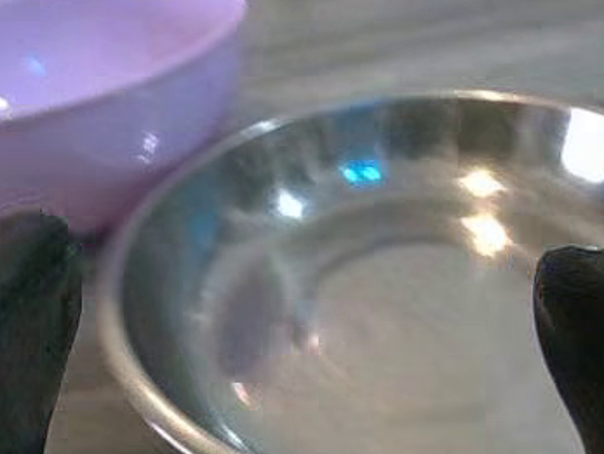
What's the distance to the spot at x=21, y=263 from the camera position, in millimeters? 80 mm.
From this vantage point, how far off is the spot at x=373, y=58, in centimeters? That's 35.0 cm.
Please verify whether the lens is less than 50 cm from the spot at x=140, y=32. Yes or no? yes
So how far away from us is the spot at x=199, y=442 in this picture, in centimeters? It's roughly 12.9 cm from the lens.
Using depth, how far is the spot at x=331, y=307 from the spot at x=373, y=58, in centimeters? approx 18.7 cm
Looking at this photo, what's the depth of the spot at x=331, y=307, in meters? Around 0.199 m.
